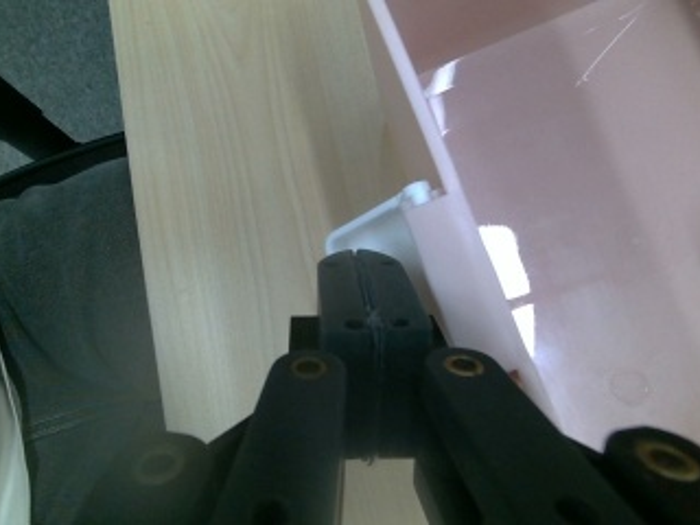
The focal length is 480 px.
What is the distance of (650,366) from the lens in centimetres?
19.3

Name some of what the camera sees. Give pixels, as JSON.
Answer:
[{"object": "white latch", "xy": [377, 226]}]

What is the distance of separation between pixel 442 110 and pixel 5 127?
0.414 meters

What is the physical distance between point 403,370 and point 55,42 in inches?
49.84

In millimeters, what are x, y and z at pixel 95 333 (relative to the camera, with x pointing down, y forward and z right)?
(49, 313, -175)

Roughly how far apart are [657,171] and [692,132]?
0.067ft

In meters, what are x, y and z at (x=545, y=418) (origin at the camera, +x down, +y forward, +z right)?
(0.020, 0.063, 0.025)

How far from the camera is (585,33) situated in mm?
210

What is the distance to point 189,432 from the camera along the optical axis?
0.725 feet

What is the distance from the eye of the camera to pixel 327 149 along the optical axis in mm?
227

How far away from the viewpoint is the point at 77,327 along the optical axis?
0.312 meters

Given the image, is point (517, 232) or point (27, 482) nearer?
point (517, 232)

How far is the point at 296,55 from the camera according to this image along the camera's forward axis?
236 mm

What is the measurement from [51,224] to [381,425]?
327 millimetres

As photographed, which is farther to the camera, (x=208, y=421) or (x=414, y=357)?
(x=208, y=421)

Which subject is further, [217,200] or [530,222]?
[217,200]

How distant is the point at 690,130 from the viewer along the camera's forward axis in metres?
0.200

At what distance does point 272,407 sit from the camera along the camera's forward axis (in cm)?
6.3
